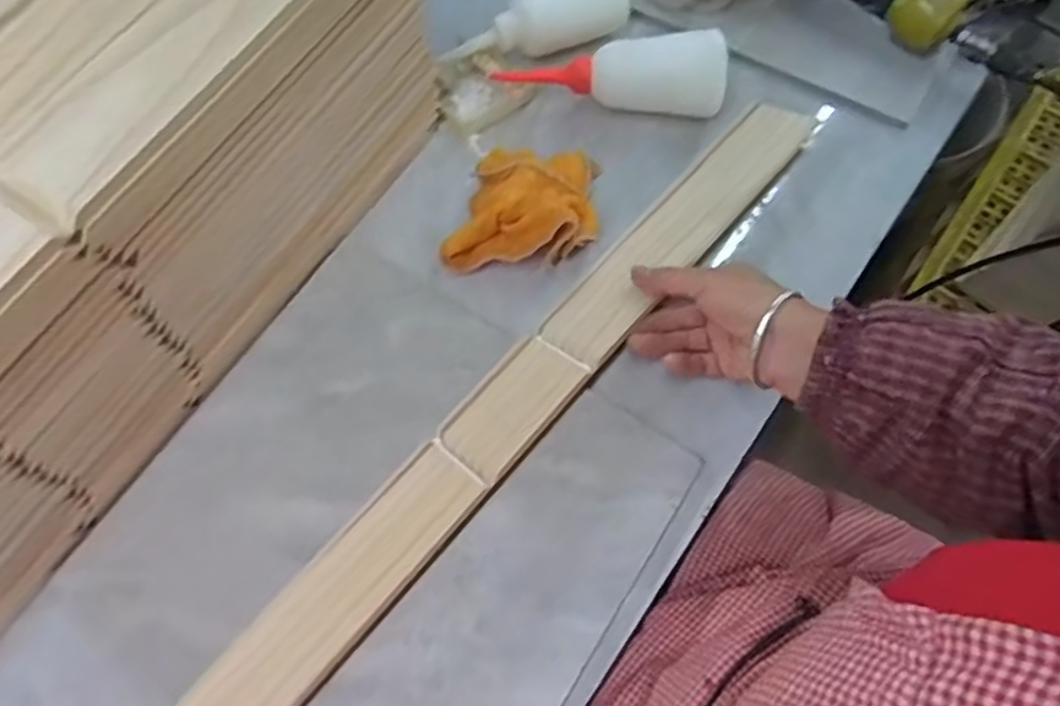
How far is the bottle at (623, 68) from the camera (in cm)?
55.7
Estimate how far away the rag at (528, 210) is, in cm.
52.5
